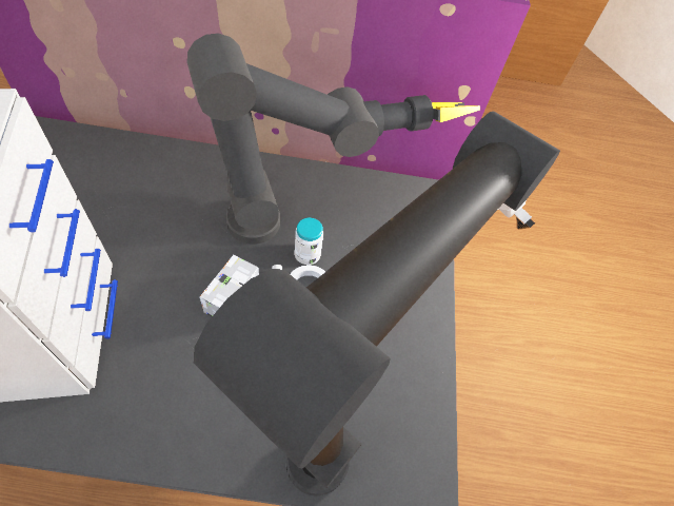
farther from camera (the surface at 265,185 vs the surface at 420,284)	The surface at 265,185.
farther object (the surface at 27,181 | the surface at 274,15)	The surface at 274,15.
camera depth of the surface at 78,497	56.0 in.
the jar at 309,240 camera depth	44.5 in.
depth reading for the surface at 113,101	53.7 in.
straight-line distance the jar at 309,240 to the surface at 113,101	28.4 in.
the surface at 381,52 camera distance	45.0 in.
